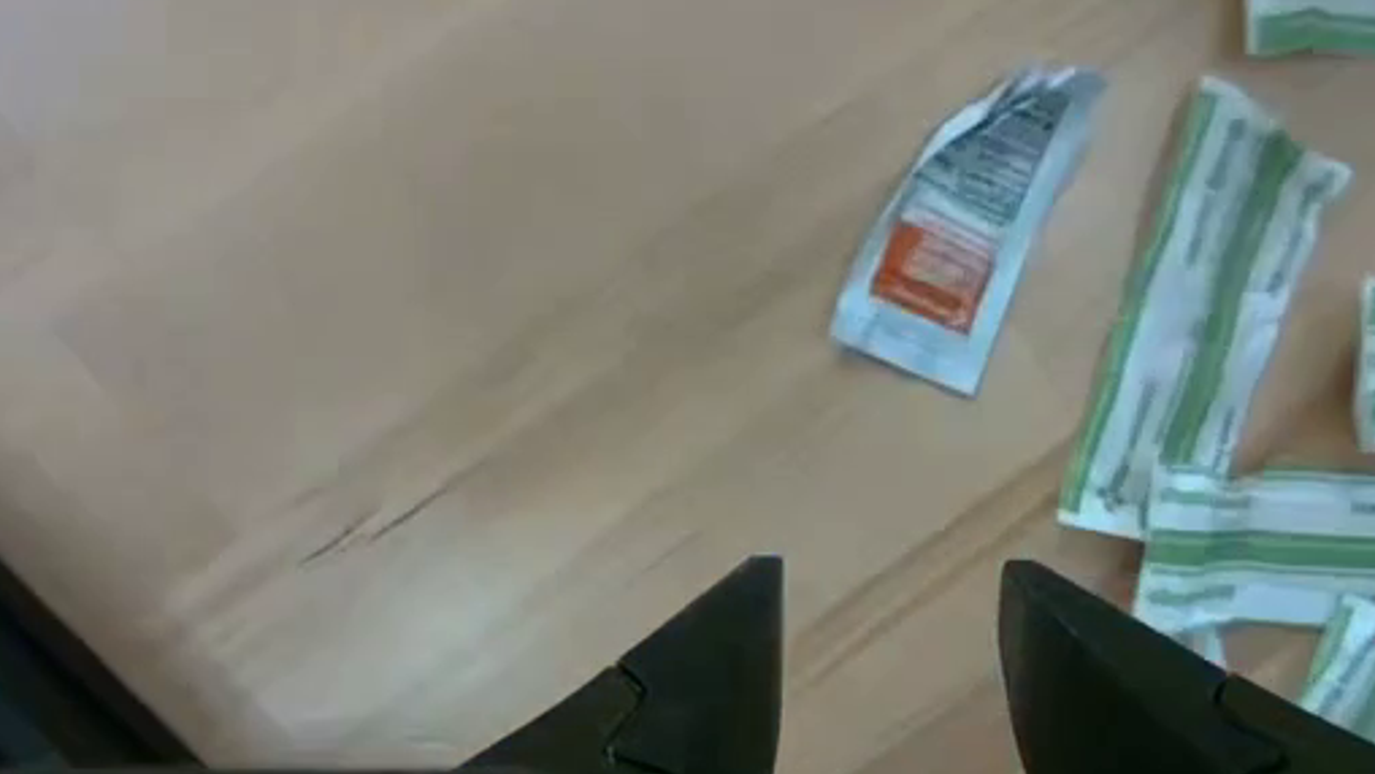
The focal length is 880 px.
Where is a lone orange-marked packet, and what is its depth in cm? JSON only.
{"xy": [956, 225], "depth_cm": 16.3}
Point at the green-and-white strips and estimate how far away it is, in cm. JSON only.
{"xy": [1195, 290], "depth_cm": 17.0}
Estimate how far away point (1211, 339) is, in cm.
17.2
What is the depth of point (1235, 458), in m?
0.18
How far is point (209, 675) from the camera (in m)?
0.16
